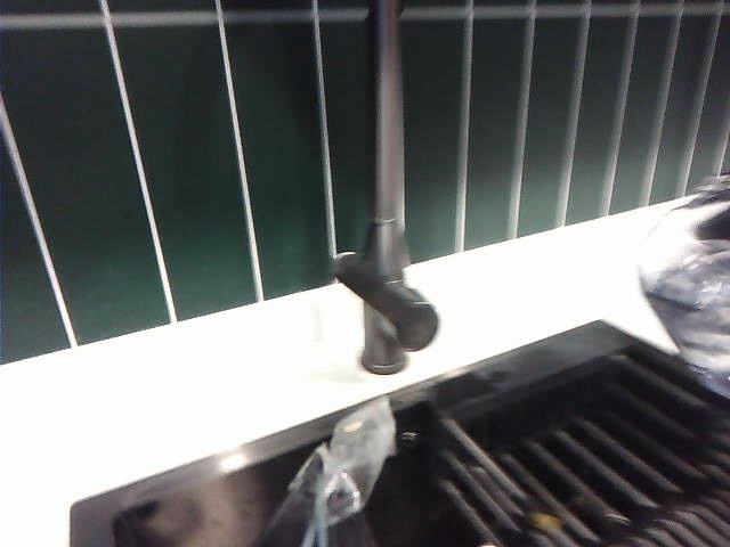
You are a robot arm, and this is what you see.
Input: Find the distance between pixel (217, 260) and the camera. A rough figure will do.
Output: Looks like 0.45 meters.
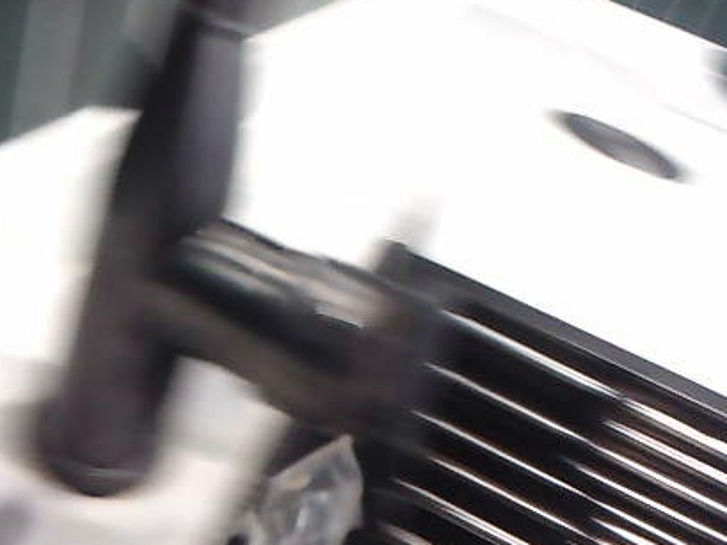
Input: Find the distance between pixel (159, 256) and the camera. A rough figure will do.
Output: Looks like 0.20 meters.
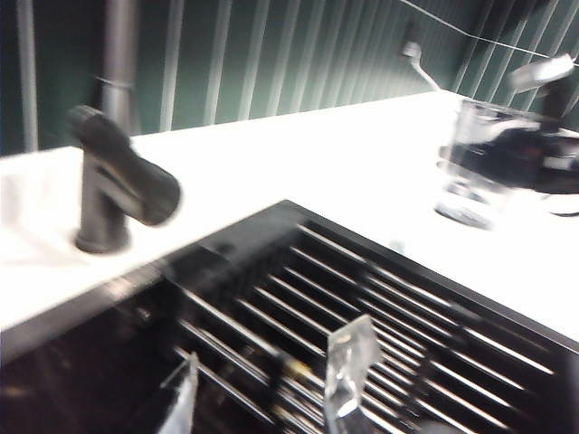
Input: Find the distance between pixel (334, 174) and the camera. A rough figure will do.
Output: Looks like 0.68 meters.
